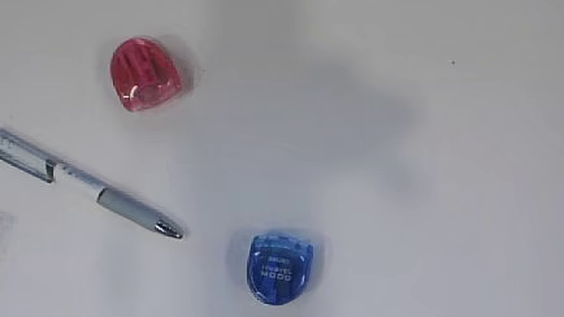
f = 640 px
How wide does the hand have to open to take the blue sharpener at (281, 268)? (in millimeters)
~39 mm.
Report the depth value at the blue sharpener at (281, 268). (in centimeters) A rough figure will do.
~37 cm.
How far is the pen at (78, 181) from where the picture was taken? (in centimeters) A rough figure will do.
~40 cm.
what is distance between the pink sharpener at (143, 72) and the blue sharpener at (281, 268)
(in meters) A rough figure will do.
~0.15 m.
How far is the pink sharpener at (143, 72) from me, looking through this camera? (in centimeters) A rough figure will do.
~39 cm.
